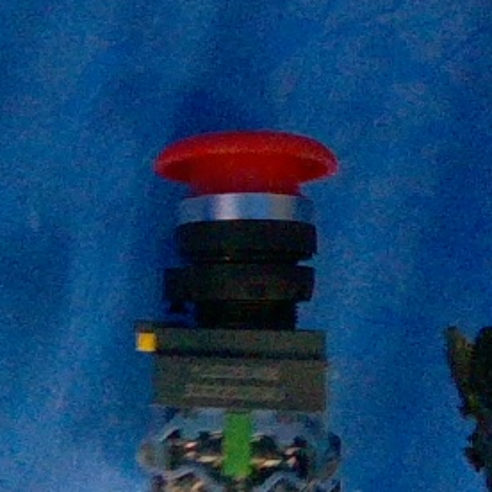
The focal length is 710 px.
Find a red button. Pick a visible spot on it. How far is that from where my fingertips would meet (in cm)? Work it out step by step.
Where the fingertips would meet: pixel (222, 346), depth ~ 10.0 cm
Red button: pixel (230, 161), depth ~ 15.5 cm
Forward = object depth - fingertip depth = 15.5 - 10.0 = 5.5 cm
Right of the fingertips ~ 0.6 cm
Down from the fingertips ~ -2.8 cm
Straight-line distance = sqrt(forward**2 + right**2 + down**2) = sqrt(5.5**2 + 0.6**2 + (-2.8)**2) = 6.2 cm
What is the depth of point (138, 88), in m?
0.188
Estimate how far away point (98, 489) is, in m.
0.162
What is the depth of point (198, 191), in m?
0.163
